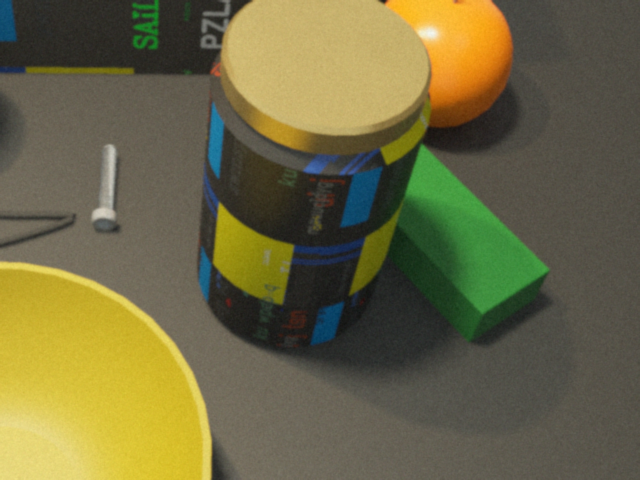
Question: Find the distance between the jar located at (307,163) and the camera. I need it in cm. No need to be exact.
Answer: Depth: 38 cm.

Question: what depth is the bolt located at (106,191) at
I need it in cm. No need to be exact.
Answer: Depth: 52 cm.

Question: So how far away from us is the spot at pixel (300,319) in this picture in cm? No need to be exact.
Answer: 46 cm, roughly.

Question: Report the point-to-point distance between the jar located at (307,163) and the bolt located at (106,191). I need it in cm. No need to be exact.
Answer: 17 cm

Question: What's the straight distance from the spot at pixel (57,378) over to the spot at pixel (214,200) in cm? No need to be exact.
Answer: approx 11 cm

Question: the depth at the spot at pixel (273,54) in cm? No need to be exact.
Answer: About 39 cm.

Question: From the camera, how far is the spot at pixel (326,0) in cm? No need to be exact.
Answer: It's 41 cm away.

